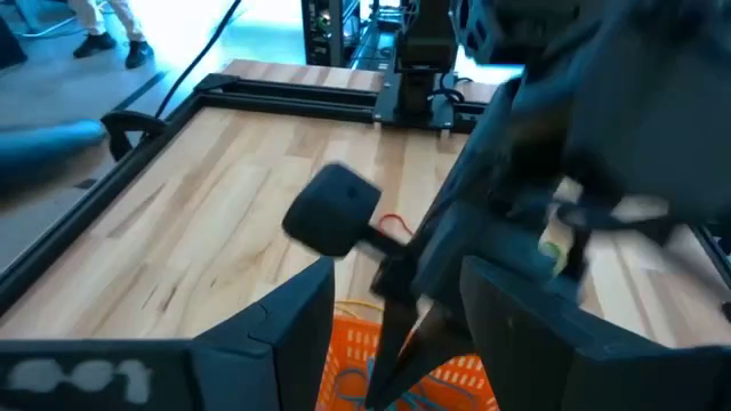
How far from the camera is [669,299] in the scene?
38.4cm

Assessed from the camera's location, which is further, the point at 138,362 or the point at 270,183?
the point at 270,183

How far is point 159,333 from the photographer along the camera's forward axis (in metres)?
0.347

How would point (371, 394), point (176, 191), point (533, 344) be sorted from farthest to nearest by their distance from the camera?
point (176, 191) > point (371, 394) > point (533, 344)

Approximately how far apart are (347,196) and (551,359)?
0.146 m

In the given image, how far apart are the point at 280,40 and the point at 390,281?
3345 mm

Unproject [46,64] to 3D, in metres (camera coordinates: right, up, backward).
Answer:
(-2.424, 1.094, -2.760)

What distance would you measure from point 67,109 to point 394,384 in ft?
9.663

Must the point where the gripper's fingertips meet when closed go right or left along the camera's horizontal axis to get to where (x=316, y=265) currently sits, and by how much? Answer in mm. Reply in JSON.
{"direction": "left", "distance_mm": 24}

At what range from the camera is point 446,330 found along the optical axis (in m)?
0.192

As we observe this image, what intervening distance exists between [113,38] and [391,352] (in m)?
3.820

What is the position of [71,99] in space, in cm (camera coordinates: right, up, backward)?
(-194.8, 72.1, -240.3)

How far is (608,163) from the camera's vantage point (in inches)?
4.45

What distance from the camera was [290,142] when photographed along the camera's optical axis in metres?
0.572

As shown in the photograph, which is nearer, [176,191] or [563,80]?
[563,80]

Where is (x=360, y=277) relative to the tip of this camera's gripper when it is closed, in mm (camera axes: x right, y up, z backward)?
(-18, -54, -287)

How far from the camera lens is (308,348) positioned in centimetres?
7.5

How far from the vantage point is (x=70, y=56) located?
2.873 metres

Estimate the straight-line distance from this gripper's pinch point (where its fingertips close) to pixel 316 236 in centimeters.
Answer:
9.2

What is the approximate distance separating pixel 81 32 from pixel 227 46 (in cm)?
143.1

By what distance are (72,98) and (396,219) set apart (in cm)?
288.5

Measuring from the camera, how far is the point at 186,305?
369 millimetres

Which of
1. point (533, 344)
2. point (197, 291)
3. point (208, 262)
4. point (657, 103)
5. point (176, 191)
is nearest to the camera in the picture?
point (533, 344)

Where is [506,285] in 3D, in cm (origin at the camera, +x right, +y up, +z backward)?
(3.2, -1.7, -8.4)

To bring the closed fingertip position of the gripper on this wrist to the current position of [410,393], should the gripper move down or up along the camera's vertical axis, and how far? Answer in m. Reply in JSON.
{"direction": "down", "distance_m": 0.135}

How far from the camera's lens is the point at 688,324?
0.364 m

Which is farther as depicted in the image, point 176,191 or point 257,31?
point 257,31
